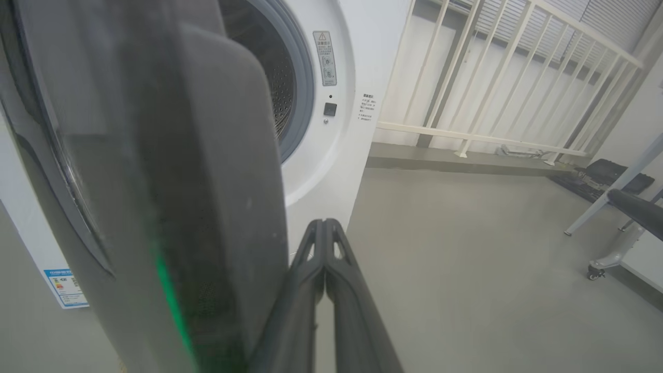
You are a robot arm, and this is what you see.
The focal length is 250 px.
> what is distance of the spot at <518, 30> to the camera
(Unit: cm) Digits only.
122.3
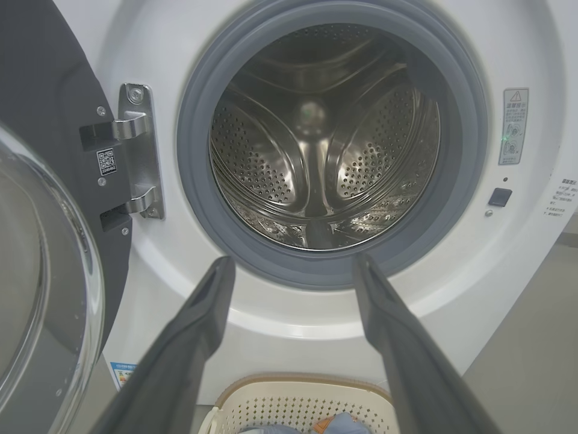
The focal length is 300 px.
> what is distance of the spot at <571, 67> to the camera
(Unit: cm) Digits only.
24.4
